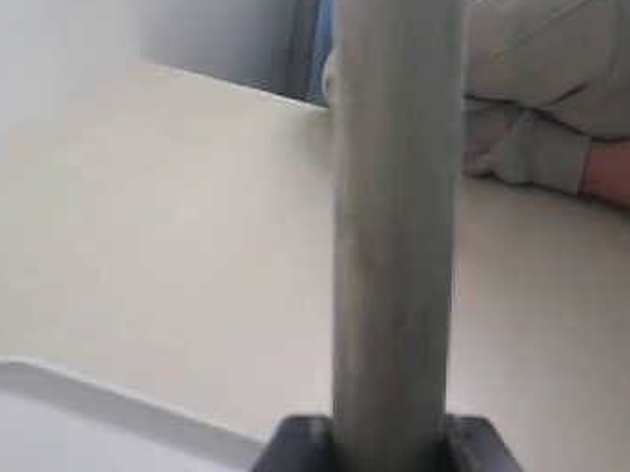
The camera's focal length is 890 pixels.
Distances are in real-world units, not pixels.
The estimated distance from point [252, 316] to point [62, 463] is 16.4 cm.
The camera is separated from point [426, 461] by 10.2 cm.
The distance from the camera to point [310, 378] comes out to 52.1 cm.
